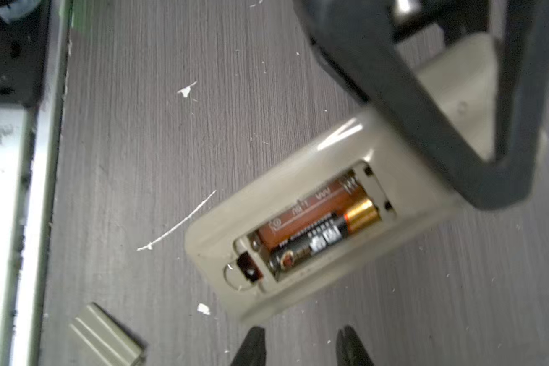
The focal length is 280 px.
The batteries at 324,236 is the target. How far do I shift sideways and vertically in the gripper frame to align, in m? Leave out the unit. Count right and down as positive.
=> [0.009, -0.024]
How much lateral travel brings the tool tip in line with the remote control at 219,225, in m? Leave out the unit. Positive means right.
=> -0.030
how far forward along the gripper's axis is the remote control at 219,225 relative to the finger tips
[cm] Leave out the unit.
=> 2.6
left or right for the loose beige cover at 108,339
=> left
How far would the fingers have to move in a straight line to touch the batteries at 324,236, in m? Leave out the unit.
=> 0.033
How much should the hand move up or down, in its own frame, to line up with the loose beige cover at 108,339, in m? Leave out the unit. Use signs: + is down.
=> 0.116
